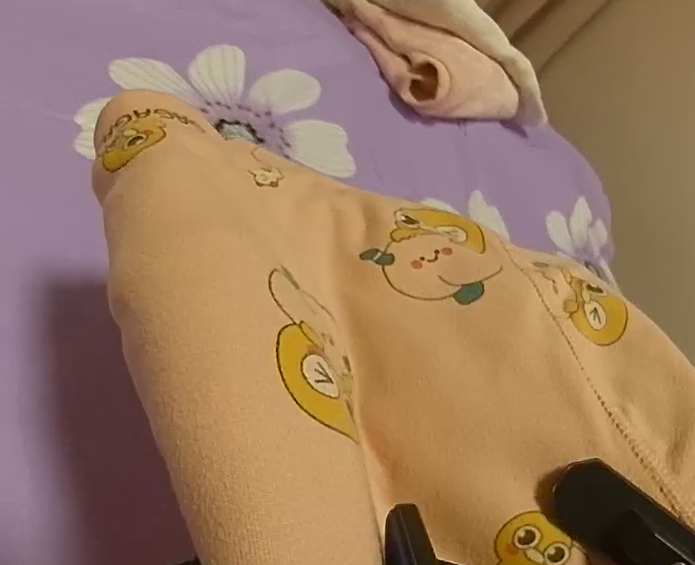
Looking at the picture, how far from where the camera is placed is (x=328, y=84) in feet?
1.738

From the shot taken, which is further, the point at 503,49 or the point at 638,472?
the point at 503,49

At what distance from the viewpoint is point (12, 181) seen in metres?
0.258

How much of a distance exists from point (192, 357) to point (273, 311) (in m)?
0.021

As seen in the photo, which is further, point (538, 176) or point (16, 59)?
point (538, 176)

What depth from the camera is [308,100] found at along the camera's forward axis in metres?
0.501

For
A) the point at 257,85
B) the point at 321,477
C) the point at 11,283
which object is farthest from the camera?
the point at 257,85

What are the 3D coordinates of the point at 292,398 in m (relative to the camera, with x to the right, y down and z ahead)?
(-0.010, 0.022, 0.102)

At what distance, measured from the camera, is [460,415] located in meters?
0.143

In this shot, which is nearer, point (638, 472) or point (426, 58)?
point (638, 472)

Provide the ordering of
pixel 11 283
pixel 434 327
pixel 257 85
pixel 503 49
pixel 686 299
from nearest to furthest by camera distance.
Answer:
pixel 434 327 → pixel 11 283 → pixel 257 85 → pixel 503 49 → pixel 686 299

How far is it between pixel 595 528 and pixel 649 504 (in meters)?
0.016

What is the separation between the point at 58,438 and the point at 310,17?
51.1cm

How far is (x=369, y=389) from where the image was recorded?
151mm

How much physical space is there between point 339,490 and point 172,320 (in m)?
0.046

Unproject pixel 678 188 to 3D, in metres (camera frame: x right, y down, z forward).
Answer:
(0.774, -0.251, 1.124)

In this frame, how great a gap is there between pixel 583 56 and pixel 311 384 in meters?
1.649

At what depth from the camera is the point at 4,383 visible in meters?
0.190

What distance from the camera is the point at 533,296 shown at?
0.541 feet

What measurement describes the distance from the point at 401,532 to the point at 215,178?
98 mm

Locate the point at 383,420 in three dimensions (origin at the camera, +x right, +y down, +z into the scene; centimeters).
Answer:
(1.0, 3.7, 14.6)

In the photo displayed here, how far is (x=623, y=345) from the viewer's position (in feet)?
0.501

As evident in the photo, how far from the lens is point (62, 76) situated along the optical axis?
342 millimetres
